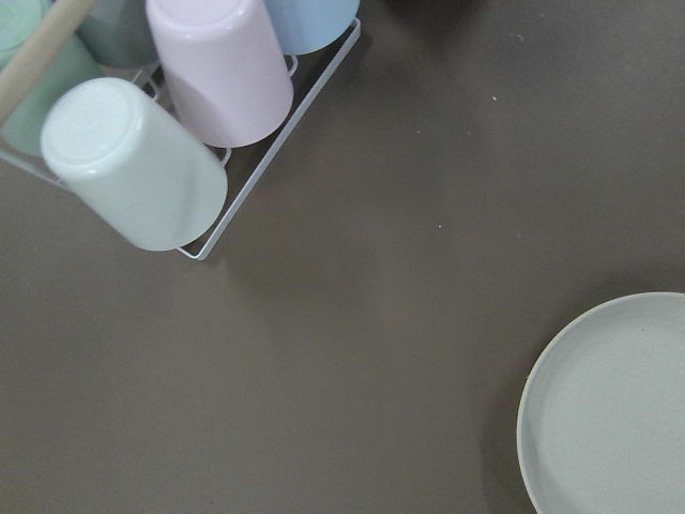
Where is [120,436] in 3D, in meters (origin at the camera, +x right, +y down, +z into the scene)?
(-0.171, 0.136, 0.382)

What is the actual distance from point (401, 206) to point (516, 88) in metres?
0.13

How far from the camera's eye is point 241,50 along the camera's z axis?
25.9cm

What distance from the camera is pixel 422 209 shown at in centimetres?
38.9

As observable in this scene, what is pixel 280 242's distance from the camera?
1.291 ft

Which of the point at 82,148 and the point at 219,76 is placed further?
the point at 219,76

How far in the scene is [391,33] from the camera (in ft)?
1.34

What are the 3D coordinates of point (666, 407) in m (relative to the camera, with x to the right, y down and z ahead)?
(0.235, 0.107, 0.360)

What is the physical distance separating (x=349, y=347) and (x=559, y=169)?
0.21 meters

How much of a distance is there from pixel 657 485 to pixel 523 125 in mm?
282

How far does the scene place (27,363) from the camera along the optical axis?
1.292ft

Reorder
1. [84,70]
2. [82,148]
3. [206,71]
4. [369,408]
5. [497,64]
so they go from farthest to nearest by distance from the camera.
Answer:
[497,64] → [369,408] → [84,70] → [206,71] → [82,148]

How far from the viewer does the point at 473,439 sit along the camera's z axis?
367mm

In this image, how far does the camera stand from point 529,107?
39.4 centimetres

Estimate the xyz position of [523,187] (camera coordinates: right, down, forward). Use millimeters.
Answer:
(140, -56, 386)

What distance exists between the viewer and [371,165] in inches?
15.60

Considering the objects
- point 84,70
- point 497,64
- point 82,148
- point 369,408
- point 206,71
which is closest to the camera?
point 82,148

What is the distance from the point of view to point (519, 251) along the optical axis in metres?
0.38

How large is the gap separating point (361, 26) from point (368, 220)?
0.16 m

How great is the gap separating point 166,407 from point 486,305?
257 mm

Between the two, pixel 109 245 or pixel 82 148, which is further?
pixel 109 245

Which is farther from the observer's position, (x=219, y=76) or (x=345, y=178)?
(x=345, y=178)

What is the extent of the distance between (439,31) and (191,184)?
253 mm
